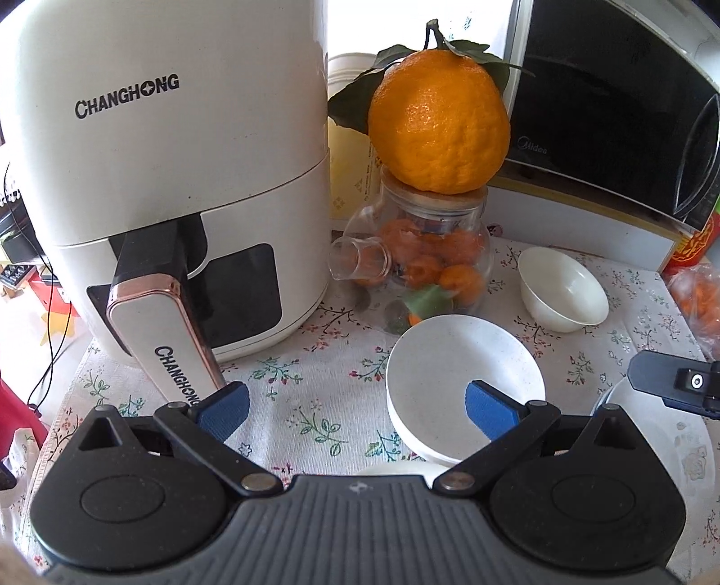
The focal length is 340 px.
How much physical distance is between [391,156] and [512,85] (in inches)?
8.07

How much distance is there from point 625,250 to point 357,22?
22.12 inches

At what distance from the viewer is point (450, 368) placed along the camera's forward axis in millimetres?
256

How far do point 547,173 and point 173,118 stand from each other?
1.600 ft

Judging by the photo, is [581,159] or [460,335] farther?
[581,159]

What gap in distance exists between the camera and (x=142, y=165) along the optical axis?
12.5 centimetres

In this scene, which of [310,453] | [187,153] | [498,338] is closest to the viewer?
[187,153]

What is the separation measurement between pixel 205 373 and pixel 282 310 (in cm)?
9.2

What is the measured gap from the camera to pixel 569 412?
0.241 m

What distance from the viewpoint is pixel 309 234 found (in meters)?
0.219

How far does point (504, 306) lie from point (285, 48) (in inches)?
11.96

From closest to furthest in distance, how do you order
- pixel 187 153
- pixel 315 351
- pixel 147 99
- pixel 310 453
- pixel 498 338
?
pixel 147 99 < pixel 187 153 < pixel 310 453 < pixel 498 338 < pixel 315 351

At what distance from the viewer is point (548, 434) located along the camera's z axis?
76 millimetres

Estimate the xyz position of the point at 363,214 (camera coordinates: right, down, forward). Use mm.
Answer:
(5, -74, 265)

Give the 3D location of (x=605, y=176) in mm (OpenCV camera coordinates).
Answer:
(317, -165, 317)

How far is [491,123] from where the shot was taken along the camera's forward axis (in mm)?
164

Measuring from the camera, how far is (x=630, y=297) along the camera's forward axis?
1.220 ft

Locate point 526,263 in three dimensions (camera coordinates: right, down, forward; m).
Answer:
(0.183, -0.045, 0.328)

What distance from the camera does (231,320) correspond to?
0.218 meters

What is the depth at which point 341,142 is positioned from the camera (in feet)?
0.991

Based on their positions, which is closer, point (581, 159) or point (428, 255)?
point (428, 255)

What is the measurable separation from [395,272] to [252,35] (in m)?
0.188

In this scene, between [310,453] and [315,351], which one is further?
[315,351]
